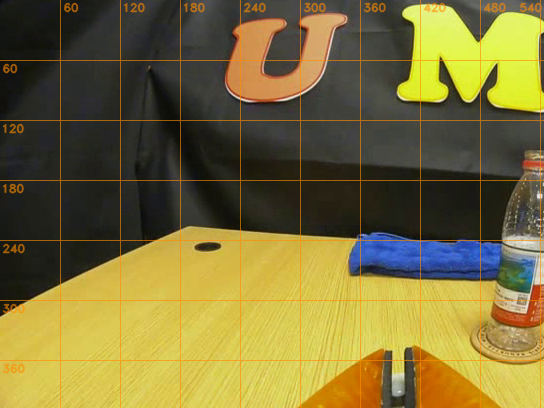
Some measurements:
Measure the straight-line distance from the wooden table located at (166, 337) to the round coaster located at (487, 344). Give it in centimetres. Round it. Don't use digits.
Thirty-four centimetres.
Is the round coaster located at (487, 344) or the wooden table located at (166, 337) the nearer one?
The round coaster.
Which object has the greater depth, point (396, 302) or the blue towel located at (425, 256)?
The blue towel located at (425, 256).
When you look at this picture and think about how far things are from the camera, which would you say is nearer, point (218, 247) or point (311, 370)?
Point (311, 370).
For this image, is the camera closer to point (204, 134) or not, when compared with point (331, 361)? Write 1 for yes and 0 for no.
0
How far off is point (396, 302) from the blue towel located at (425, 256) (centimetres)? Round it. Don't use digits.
Fifteen centimetres.
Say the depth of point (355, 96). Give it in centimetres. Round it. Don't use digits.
Sixty-five centimetres.
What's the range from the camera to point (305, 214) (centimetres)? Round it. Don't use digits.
Seventy-two centimetres.
